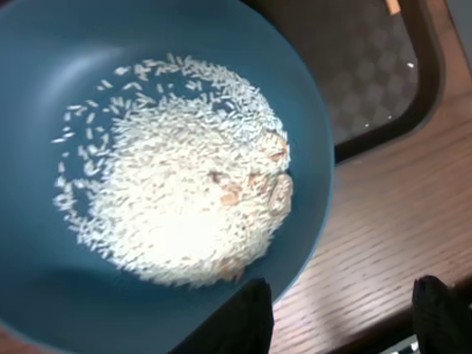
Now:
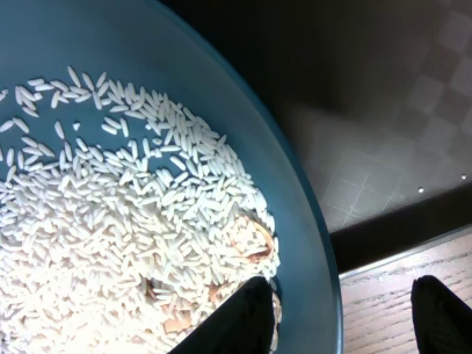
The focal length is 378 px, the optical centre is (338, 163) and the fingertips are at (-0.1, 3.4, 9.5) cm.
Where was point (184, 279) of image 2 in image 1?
[235, 170]
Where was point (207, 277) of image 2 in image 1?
[247, 170]
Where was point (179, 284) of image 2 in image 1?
[232, 173]
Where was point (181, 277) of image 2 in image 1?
[233, 169]
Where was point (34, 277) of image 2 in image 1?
[140, 175]
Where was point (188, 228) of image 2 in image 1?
[236, 141]
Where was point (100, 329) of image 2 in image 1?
[182, 204]
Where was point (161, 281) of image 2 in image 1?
[221, 171]
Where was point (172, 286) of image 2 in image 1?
[228, 174]
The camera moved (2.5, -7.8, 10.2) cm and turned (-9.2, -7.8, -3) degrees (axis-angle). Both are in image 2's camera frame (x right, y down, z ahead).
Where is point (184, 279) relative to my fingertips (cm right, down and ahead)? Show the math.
In image 1: (235, 170)
Lens distortion: small
With the camera's turn undone = (235, 170) rotated by (9.2, 7.8, 3) degrees = (289, 106)
Shift in y = 106 - 279 = -173 px
Pixels from centre = 106 - 163 = -57 px
Depth = (focal length * move down - pixels from centre * move ahead) / shift = (378 * (-7.8) - (-57) * 10.2) / (-173) = (-2948.4 - (-581.4)) / (-173) = -2367 / (-173) = 13.7 cm
Right of the camera = (x - centre x) * depth / focal length = (184 - 338) * 13.7 / 378 = -5.6 cm
Down from the camera = (y - centre y) * depth / focal length = (279 - 163) * 13.7 / 378 = 4.2 cm
From the fingertips = (right, down, depth) - fingertips = (-5.6, 4.2, 13.7) - (-0.1, 3.4, 9.5) = (-5.5, 0.8, 4.2) cm
Is that point where the fingertips would close? no
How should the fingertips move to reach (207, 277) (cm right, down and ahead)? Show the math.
In image 1: (247, 170)
Lens distortion: small
With the camera's turn undone = (247, 170) rotated by (9.2, 7.8, 3) degrees = (301, 106)
Shift in y = 106 - 277 = -171 px
Pixels from centre = 106 - 163 = -57 px
Depth = (focal length * move down - pixels from centre * move ahead) / shift = (378 * (-7.8) - (-57) * 10.2) / (-171) = (-2948.4 - (-581.4)) / (-171) = -2367 / (-171) = 13.8 cm
Right of the camera = (x - centre x) * depth / focal length = (207 - 338) * 13.8 / 378 = -4.8 cm
Down from the camera = (y - centre y) * depth / focal length = (277 - 163) * 13.8 / 378 = 4.2 cm
From the fingertips = (right, down, depth) - fingertips = (-4.8, 4.2, 13.8) - (-0.1, 3.4, 9.5) = (-4.7, 0.8, 4.3) cm
Is that point where the fingertips would close? no
